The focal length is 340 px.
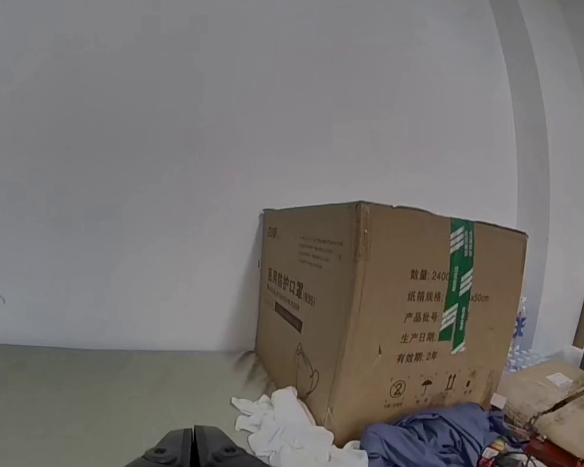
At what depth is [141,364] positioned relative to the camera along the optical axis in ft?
2.919

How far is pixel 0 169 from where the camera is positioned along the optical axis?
0.835 metres

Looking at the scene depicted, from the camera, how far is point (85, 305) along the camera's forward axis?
95.2 cm

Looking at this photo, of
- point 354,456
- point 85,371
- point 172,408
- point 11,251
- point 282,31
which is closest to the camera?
point 354,456

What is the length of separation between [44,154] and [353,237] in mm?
987

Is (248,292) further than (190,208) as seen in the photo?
Yes

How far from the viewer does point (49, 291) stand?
2.979 ft

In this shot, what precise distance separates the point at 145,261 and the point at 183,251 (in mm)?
130

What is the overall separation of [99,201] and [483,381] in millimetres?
1229

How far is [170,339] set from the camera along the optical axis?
1.059 m

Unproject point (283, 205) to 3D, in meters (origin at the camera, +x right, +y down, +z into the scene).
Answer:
(-0.028, -0.098, 1.186)

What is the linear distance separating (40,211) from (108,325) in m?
0.457

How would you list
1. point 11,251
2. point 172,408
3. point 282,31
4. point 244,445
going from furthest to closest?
point 282,31 > point 11,251 > point 172,408 > point 244,445

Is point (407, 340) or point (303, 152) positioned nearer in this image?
point (407, 340)

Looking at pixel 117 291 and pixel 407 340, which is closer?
pixel 407 340

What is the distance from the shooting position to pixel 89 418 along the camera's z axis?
0.554 meters

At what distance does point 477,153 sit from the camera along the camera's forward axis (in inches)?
59.28

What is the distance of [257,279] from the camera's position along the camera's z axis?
1.164 metres

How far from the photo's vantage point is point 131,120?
996 mm

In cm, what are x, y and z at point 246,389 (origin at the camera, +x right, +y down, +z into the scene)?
(-10.8, 41.6, 84.3)

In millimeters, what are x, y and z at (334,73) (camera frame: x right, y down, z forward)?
(189, -609, 1238)

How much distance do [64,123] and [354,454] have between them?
4.001 feet

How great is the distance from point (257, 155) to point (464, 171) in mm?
978
